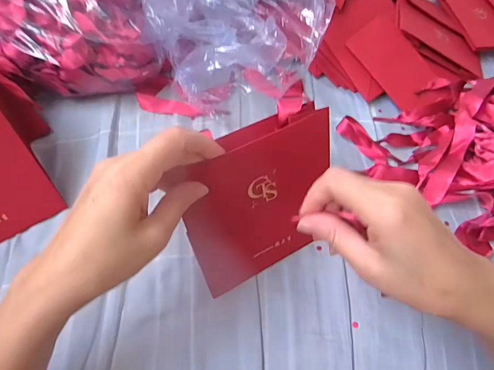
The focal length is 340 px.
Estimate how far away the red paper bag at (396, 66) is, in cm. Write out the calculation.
Edges: (365, 25), (427, 103)
Real size ~ 12.9 cm
Apparent size = sqrt((427 - 365)**2 + (103 - 25)**2) = 100 px
Depth = focal length * real size / apparent size = 340 * 12.9 / 100 = 43.9 cm
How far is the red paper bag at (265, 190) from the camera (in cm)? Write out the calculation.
Edges: (187, 235), (329, 137)
Real size ~ 15.0 cm
Apparent size = sqrt((329 - 187)**2 + (235 - 137)**2) = 173 px
Depth = focal length * real size / apparent size = 340 * 15.0 / 173 = 29.5 cm
